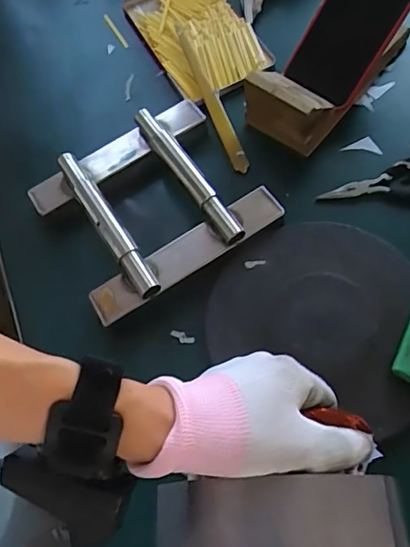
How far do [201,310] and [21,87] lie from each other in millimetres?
350

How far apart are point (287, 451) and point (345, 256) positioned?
243 millimetres

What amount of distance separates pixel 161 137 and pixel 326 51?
0.630 ft

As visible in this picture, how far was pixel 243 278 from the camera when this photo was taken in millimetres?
481

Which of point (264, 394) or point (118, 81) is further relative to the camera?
point (118, 81)

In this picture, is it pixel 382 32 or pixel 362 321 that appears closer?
pixel 362 321

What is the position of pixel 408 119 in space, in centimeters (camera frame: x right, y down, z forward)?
(21.6, -16.3, 54.5)

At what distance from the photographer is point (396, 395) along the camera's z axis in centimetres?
41.4

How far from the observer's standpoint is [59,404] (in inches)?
10.01

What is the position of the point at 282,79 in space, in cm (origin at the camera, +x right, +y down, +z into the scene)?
(8.1, -20.5, 53.9)

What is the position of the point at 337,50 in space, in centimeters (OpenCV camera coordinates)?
(13.5, -22.7, 51.8)

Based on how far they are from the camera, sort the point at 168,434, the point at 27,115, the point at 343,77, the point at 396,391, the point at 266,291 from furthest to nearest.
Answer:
the point at 27,115, the point at 343,77, the point at 266,291, the point at 396,391, the point at 168,434

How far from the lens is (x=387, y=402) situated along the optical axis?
0.413 m

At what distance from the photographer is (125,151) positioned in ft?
1.754

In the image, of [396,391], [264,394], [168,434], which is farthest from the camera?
[396,391]

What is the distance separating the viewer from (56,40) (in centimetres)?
64.7

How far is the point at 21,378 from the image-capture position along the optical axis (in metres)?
0.247

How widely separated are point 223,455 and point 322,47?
428 mm

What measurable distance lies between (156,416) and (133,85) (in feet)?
1.464

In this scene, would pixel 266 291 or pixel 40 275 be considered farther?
pixel 40 275

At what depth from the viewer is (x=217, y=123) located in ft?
1.848

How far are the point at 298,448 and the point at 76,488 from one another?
121mm

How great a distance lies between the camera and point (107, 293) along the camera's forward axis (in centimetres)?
47.4
